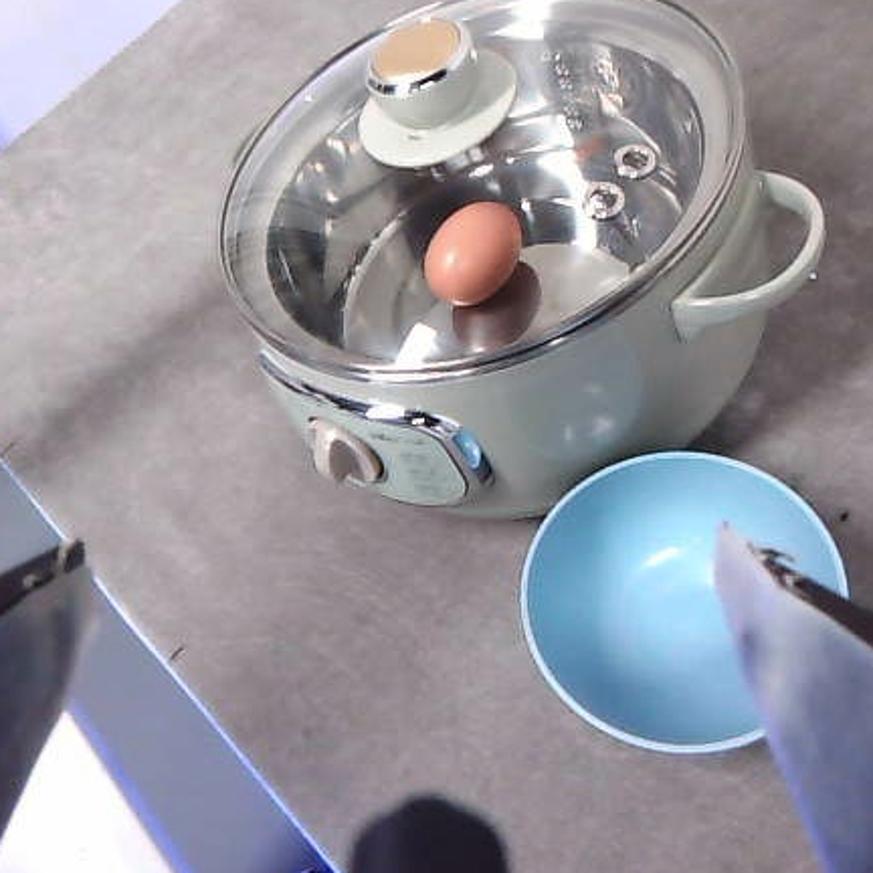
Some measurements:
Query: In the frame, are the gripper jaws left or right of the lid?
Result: Left
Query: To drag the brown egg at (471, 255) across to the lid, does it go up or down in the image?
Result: Up
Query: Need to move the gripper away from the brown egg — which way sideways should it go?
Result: Left
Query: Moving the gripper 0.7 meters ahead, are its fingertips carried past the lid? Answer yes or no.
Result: Yes
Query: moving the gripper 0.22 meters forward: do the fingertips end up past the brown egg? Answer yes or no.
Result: No
